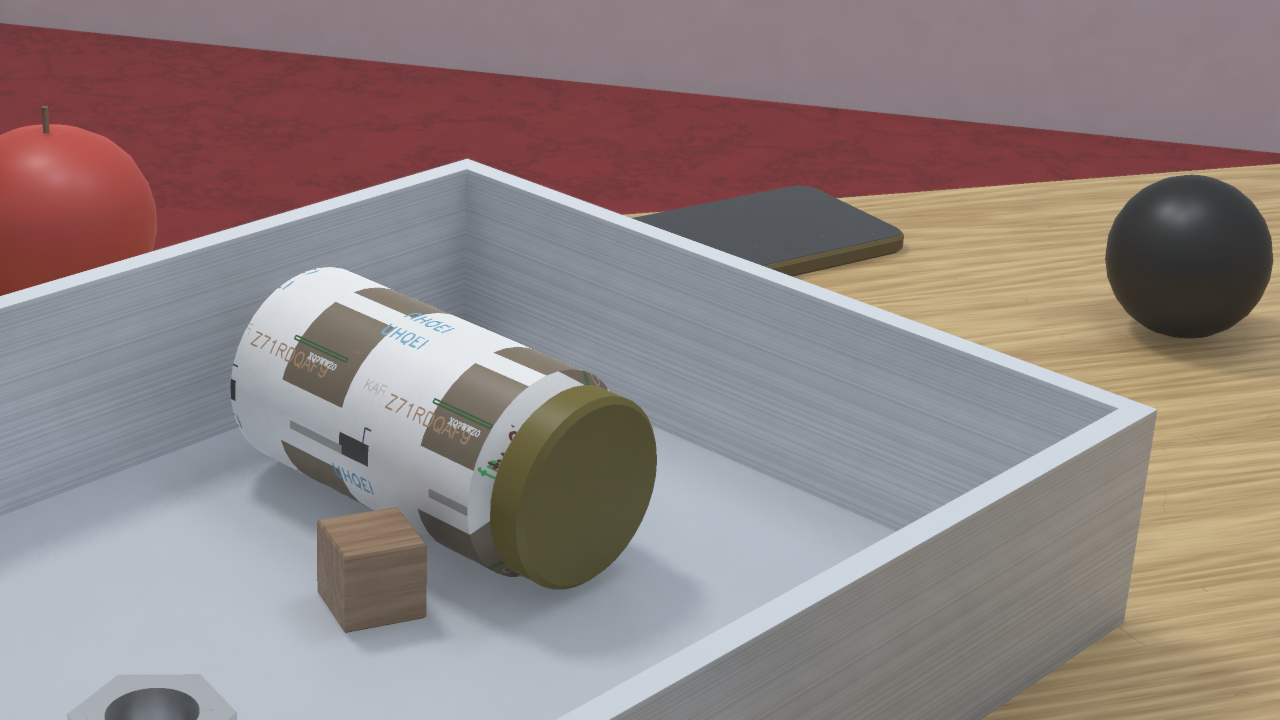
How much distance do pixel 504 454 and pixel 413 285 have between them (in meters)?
0.185

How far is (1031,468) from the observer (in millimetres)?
652

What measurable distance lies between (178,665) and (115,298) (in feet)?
0.472

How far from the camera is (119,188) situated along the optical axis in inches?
34.25

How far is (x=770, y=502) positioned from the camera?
30.72 inches

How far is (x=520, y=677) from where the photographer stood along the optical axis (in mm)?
671

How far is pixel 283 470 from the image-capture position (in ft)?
2.571

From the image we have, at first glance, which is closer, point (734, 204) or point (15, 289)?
point (15, 289)

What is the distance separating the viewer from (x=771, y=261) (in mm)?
972

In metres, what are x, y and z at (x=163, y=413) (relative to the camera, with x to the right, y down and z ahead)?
(-0.164, 0.018, 0.784)

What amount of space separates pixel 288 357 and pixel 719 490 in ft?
0.511

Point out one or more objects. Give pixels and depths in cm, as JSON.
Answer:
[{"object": "jar", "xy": [445, 427], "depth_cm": 69.8}, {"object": "cube", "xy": [371, 569], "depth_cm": 68.3}]

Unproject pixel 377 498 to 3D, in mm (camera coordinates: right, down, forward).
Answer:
(-83, 44, 725)

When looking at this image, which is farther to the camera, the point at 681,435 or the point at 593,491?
the point at 681,435

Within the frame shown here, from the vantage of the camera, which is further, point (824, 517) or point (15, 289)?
point (15, 289)

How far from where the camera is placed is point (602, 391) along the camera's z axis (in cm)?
70.2

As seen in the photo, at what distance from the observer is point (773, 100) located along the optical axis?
435.6 centimetres

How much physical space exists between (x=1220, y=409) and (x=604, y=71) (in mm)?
3575
